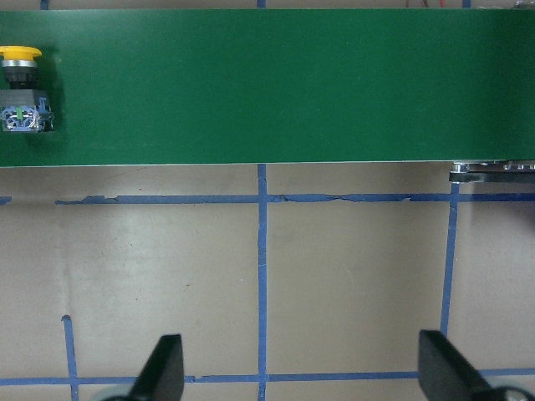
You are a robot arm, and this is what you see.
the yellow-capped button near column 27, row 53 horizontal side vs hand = left
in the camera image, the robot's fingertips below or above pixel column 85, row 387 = above
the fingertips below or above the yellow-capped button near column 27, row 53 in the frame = below
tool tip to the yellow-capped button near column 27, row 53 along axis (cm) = 21.7
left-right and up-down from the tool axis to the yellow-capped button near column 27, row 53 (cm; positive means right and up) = (-24.0, 17.4)
